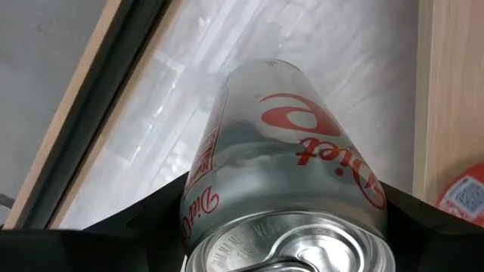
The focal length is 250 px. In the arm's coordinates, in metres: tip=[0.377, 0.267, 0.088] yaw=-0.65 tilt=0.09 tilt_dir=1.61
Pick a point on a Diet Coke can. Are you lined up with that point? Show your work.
Diet Coke can: pixel (283, 174)
Going straight down, the gripper lands at: (266, 181)
Offset right in the picture: about 0.003 m
Offset up in the picture: about 0.022 m
Picture right, in the arm's axes = (cos(yaw), sin(yaw)) = (cos(-0.65), sin(-0.65)) = (0.796, -0.605)
Picture up, in the arm's axes = (-sin(yaw), cos(yaw)) = (0.605, 0.796)
Move = offset right * picture right + offset up * picture up = 0.003 * (0.796, -0.605) + 0.022 * (0.605, 0.796) = (0.016, 0.016) m
Target = tip + move = (0.377, 0.267) + (0.016, 0.016) = (0.393, 0.283) m
Distance to move = sqrt(0.016^2 + 0.016^2) = 0.023 m
Lined up (within 0.02 m)? 0.023 >= 0.02, so no
